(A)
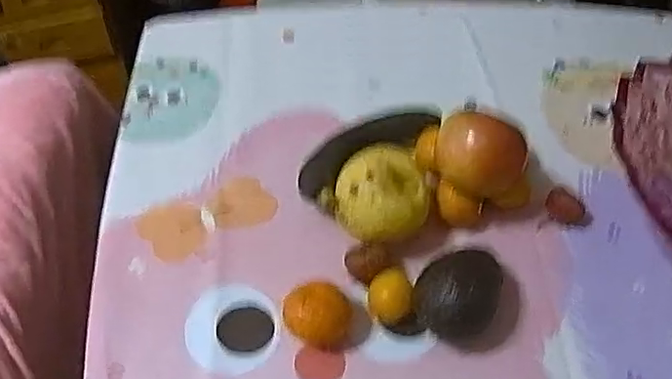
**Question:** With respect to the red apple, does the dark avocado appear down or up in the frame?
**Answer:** down

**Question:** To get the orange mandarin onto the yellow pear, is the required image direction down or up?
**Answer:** up

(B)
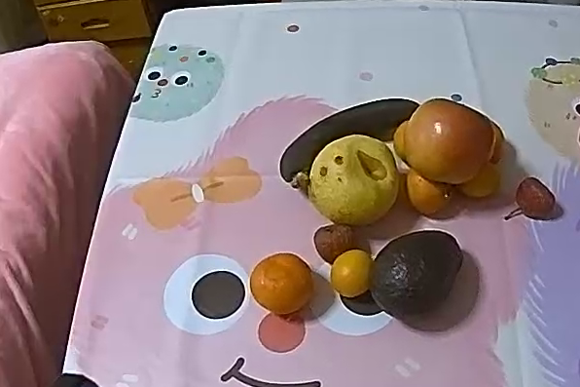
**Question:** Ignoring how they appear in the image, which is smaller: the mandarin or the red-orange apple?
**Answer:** the mandarin

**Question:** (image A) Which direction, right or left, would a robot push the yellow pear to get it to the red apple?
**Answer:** right

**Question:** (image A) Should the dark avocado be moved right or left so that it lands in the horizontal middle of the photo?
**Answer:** left

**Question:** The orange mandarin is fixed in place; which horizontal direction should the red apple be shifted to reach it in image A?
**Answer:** left

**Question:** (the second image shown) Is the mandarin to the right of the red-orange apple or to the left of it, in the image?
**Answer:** left

